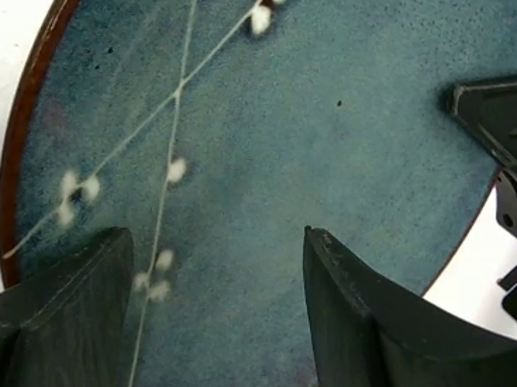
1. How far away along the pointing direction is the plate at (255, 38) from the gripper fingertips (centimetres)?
about 4.3 cm
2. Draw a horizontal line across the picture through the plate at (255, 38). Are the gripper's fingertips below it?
yes
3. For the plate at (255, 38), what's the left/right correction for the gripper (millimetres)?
11 mm right
